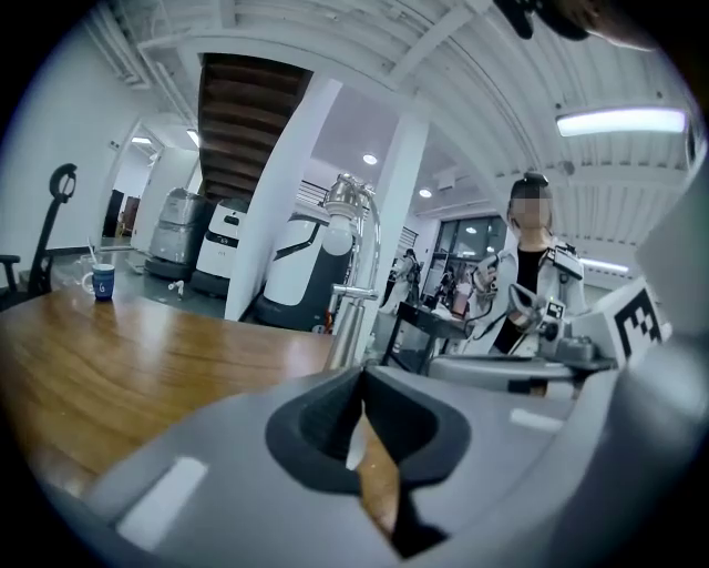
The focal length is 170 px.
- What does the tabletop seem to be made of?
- The tabletop seems to be made of wood.
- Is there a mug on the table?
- Yes, a blue mug is standing near the left end of the table.
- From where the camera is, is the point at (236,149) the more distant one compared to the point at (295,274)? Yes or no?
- yes
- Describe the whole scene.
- A fisheye view shows a workshop-like indoor space with a wooden table on the left and a gripper in the foreground. Large white and dark machines stand behind the table near a dark staircase. On the right, a person with a blurred face stands among some equipment under a white ceiling.
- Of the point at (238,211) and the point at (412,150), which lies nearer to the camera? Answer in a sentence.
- Of the point at (238,211) and the point at (412,150), the camera is closer to the point at (412,150).
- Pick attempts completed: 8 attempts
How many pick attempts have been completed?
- 8 attempts
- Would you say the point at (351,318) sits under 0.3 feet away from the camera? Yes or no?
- no
